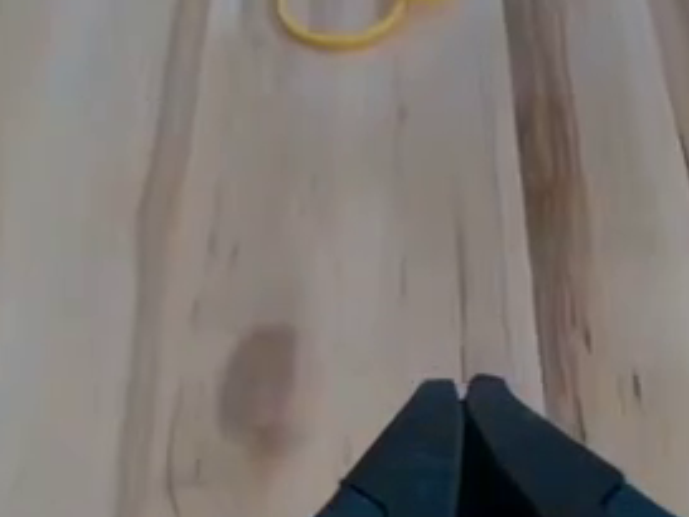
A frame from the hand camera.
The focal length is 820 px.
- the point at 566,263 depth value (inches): 7.9
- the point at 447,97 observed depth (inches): 8.9
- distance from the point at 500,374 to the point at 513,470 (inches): 4.5
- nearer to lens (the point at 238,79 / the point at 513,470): point at 513,470
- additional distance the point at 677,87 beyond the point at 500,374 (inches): 1.5
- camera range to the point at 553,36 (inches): 9.3
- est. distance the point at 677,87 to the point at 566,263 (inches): 2.7
